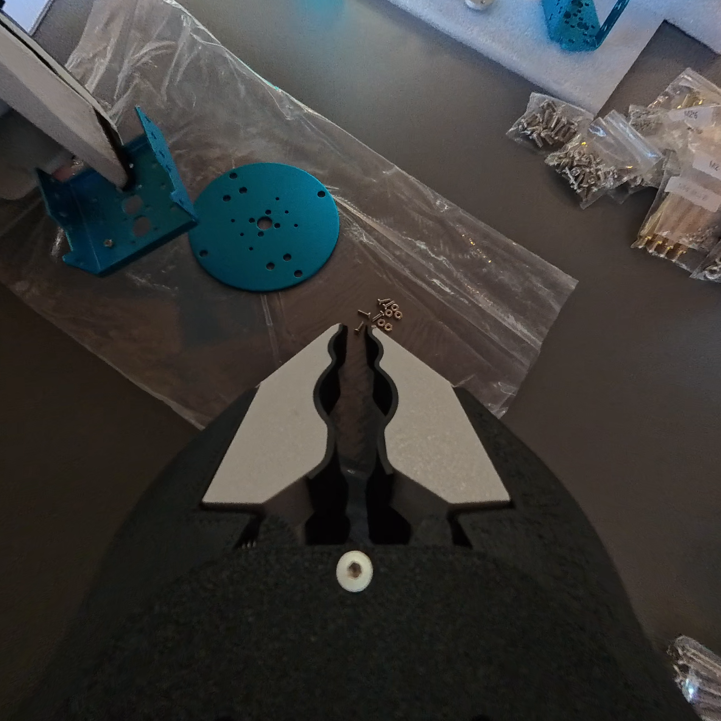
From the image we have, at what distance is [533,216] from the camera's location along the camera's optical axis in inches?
6.95

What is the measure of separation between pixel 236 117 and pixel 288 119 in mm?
31

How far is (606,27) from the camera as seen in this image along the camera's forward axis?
194mm

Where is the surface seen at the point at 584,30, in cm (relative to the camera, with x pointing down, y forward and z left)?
(-22.3, 20.6, -15.1)

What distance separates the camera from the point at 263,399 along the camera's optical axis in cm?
9.1

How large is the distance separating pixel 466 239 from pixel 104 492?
0.214m

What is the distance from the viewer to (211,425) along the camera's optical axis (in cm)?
8.2

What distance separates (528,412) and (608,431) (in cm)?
4.0

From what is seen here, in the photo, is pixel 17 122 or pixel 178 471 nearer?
pixel 178 471

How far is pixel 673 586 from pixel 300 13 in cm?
38.2

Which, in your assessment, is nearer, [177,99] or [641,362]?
[641,362]

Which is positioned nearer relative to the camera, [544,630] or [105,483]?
[544,630]

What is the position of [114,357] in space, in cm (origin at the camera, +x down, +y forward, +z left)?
(-0.2, 14.6, 11.7)

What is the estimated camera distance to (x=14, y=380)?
0.141 meters

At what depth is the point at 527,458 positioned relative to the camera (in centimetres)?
7.3

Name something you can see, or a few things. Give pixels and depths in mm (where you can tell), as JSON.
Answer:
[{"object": "clear plastic sheet", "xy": [449, 265]}, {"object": "blue round plate", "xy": [263, 227], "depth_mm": 167}, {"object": "blue bracket", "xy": [115, 222], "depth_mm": 112}]

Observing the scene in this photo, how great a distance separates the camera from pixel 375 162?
0.587 feet

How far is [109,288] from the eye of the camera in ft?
0.504
